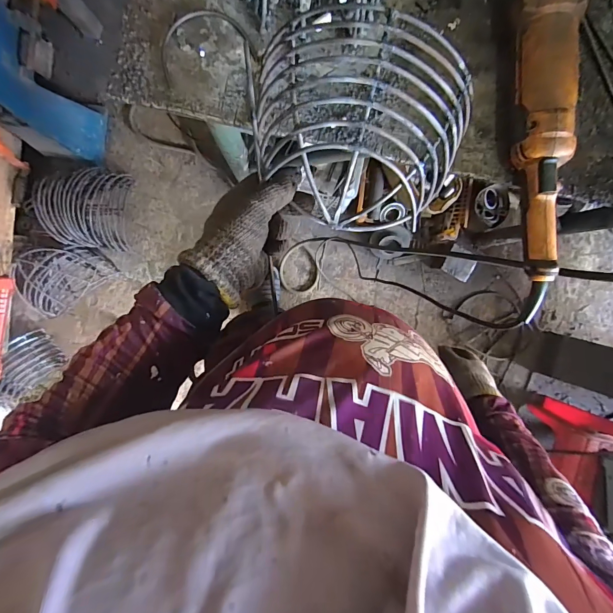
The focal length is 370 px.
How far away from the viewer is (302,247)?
1289 mm

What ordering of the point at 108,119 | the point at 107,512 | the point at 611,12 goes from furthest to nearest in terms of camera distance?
1. the point at 108,119
2. the point at 611,12
3. the point at 107,512

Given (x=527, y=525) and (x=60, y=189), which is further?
(x=60, y=189)

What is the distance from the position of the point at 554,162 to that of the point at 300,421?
37.6 cm

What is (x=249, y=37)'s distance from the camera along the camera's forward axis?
15.50 inches

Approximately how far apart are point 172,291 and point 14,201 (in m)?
1.190

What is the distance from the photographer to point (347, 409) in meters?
0.264

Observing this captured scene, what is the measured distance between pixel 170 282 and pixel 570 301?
1.462 m

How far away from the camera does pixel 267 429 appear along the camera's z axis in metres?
0.209

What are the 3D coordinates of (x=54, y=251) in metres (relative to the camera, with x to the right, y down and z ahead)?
(-0.816, -0.187, 1.217)

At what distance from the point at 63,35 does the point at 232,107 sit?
1.260 m

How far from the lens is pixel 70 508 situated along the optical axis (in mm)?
175

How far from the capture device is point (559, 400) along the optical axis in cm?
131.5

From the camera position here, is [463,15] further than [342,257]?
No

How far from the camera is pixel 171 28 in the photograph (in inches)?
15.28

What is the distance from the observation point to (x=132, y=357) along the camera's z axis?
0.324m

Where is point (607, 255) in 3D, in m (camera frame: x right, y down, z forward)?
(1.088, -0.188, 1.284)

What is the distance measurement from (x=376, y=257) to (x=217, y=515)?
117.7cm

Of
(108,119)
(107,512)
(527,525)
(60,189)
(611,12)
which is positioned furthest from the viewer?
(108,119)

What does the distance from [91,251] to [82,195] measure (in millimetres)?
195

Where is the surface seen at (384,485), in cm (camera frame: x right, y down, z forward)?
(4.0, 8.8, 19.5)

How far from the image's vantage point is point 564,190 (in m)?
0.429
